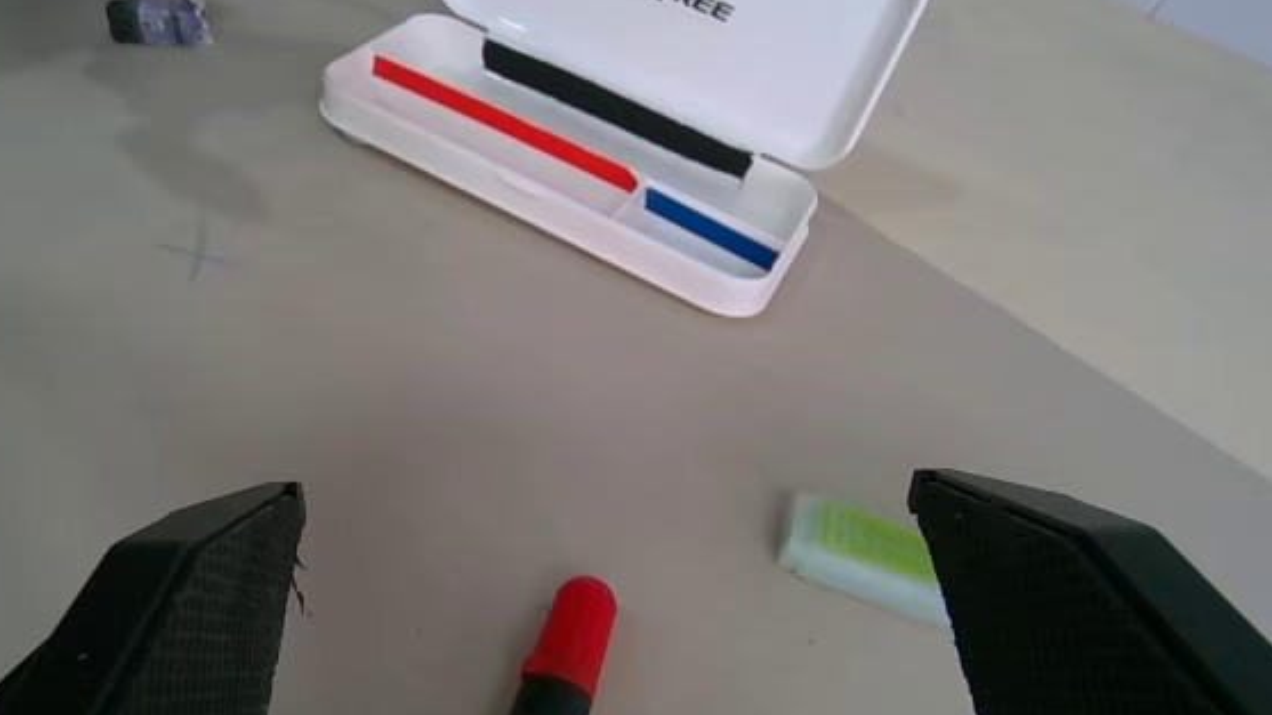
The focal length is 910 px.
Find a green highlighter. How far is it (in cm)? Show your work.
Position in the image: (843, 547)
Endpoints: (859, 597), (886, 519)
Span in the image = √((886 - 859)² + (597 - 519)²) = 83 px
Physical span ≈ 2.6 cm
Depth = focal length · physical span / span in the image = 910 · 2.6 / 83 = 28.5 cm
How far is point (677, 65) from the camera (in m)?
0.378
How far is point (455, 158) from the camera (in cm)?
34.7
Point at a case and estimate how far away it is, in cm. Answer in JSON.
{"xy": [718, 3], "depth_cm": 36.0}
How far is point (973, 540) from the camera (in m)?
0.090
